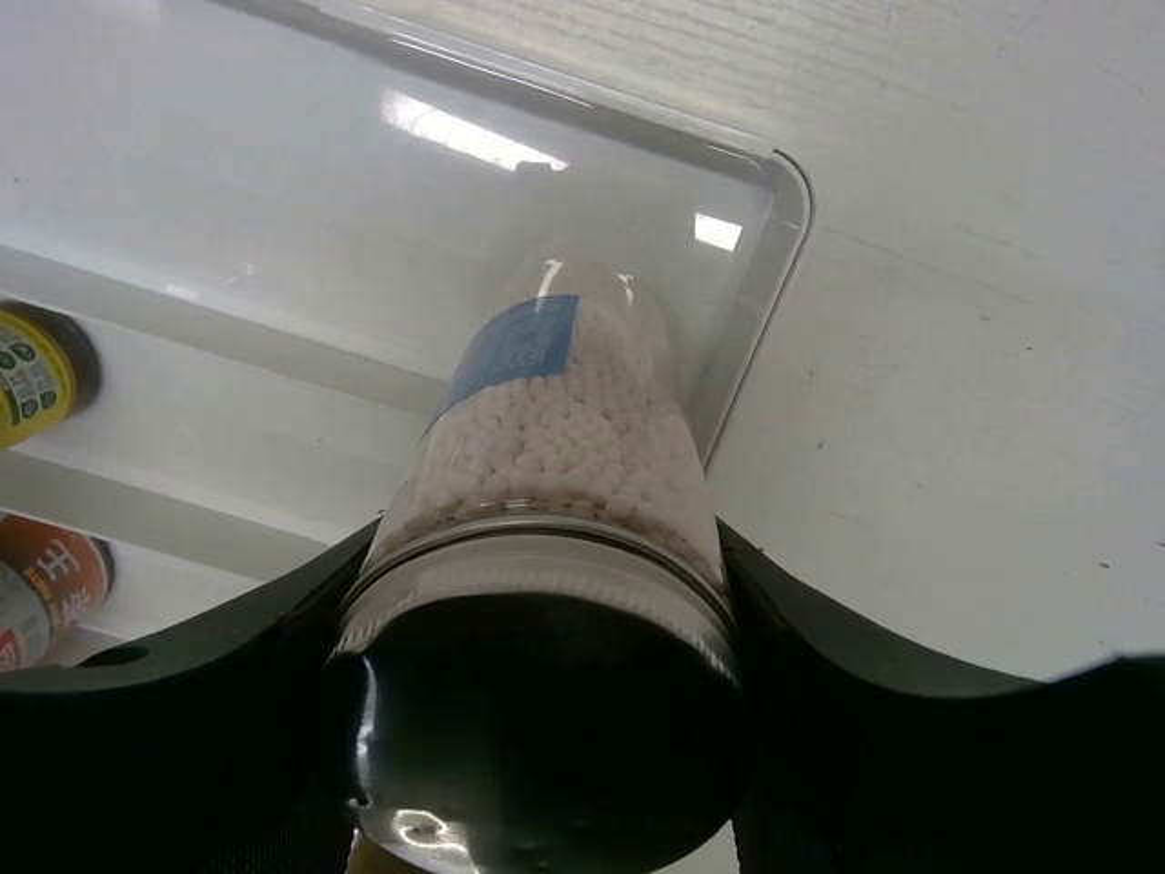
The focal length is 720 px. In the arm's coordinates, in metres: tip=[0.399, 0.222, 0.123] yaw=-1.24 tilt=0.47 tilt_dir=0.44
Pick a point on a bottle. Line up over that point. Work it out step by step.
Bottle: at (50, 368)
Going straight down, the gripper lands at: (552, 527)
Gap right in the picture: about -0.172 m
Gap up in the picture: about 0.005 m
Picture right, in the arm's axes = (cos(yaw), sin(yaw)) = (cos(-1.24), sin(-1.24)) = (0.325, -0.946)
Picture up, in the arm's axes = (-sin(yaw), cos(yaw)) = (0.946, 0.325)
Move = gap right * picture right + gap up * picture up = -0.172 * (0.325, -0.946) + 0.005 * (0.946, 0.325) = (-0.051, 0.164) m
New position = tip + move = (0.399, 0.222) + (-0.051, 0.164) = (0.348, 0.386) m
Length of the move = sqrt((-0.051)^2 + 0.164^2) = 0.172 m
Already lined up (within 0.02 m)? 0.172 >= 0.02, so no
